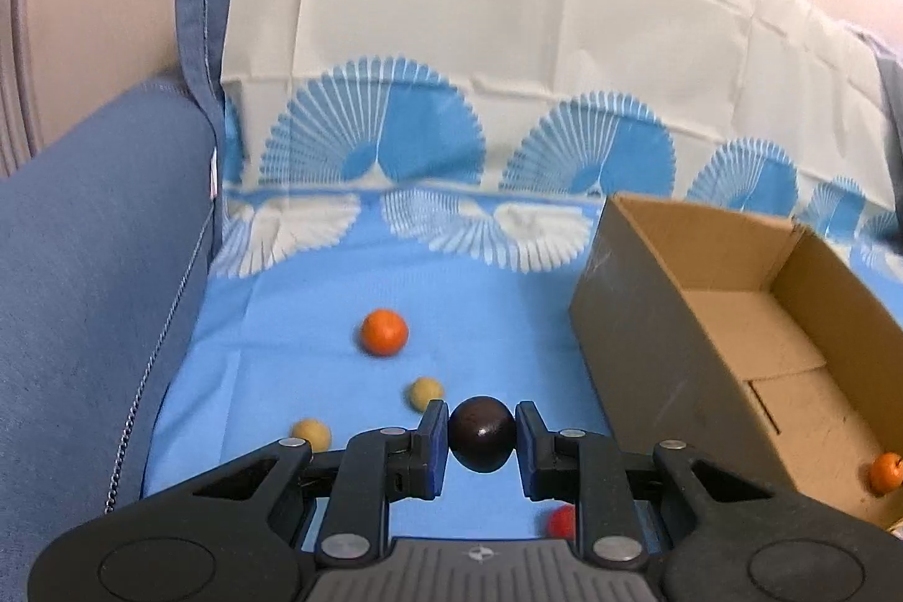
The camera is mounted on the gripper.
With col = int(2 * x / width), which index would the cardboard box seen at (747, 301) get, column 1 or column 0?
Column 1.
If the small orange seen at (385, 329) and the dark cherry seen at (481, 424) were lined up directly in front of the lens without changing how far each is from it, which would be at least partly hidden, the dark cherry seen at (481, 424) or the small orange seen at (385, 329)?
The small orange.
